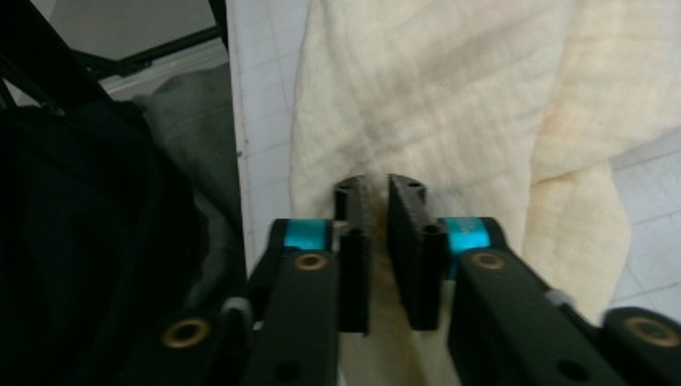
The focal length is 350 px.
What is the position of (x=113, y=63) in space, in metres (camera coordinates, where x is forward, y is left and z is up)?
(1.288, 0.843, 0.480)

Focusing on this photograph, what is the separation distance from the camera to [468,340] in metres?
0.062

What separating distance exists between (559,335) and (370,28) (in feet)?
0.381

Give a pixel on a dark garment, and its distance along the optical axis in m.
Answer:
(97, 242), 0.205 m

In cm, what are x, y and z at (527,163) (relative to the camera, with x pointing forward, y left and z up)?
(10.5, -5.7, 0.9)

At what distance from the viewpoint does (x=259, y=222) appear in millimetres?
143

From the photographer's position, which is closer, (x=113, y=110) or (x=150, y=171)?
(x=150, y=171)

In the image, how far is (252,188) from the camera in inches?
6.00

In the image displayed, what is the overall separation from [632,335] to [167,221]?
0.241 metres

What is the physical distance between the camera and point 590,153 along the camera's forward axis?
106mm

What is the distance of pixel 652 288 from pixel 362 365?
0.289 feet

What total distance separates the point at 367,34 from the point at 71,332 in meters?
0.209

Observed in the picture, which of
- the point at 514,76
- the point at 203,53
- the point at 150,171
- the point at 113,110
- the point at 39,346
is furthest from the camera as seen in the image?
the point at 203,53

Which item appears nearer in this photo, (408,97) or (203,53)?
(408,97)

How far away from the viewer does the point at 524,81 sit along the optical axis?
0.377 ft

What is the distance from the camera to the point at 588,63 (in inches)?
4.80

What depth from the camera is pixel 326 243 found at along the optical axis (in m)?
0.078

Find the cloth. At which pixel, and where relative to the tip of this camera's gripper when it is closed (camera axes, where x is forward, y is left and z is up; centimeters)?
[450, 97], offset (1.0, -3.0, 4.0)

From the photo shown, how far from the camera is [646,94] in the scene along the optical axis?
110 mm
